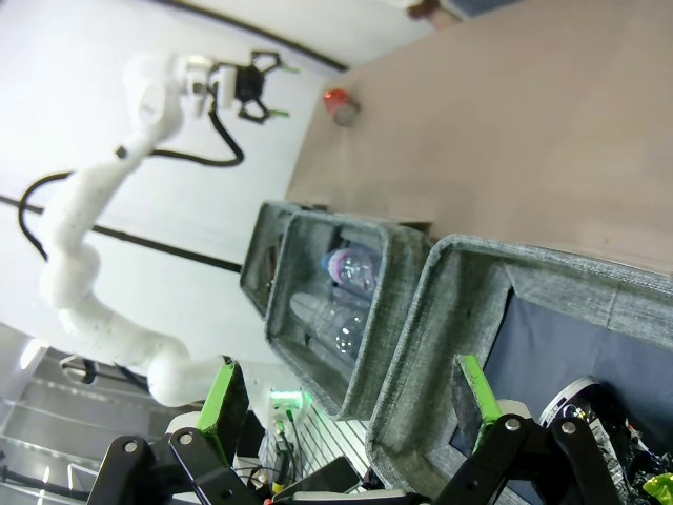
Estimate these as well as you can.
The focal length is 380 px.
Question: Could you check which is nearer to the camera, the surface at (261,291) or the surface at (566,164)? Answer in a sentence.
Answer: Between the surface at (566,164) and the surface at (261,291), the nearer to the camera turns out to be the surface at (566,164).

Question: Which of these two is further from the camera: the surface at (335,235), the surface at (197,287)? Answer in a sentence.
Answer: Of the surface at (335,235) and the surface at (197,287), the one sitting further away is the surface at (197,287).

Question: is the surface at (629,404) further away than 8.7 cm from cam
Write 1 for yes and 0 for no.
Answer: 1

